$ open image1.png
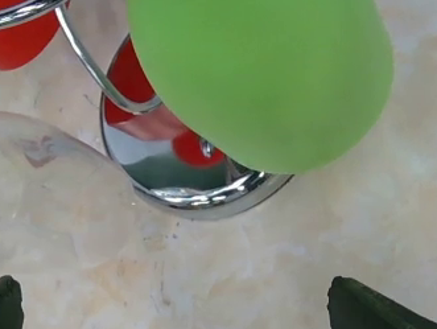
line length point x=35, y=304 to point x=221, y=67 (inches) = 10.8
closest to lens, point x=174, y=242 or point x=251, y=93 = point x=251, y=93
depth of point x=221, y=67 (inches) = 5.7
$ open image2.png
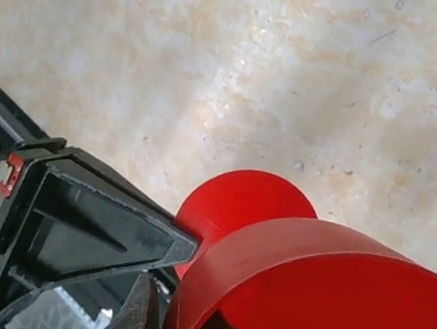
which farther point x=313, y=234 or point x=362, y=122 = point x=362, y=122
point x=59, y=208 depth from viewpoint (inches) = 9.6
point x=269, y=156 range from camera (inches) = 18.3
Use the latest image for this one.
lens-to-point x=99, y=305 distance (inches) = 23.2
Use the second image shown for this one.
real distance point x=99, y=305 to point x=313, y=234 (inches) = 20.3
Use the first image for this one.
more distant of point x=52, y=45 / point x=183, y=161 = point x=52, y=45
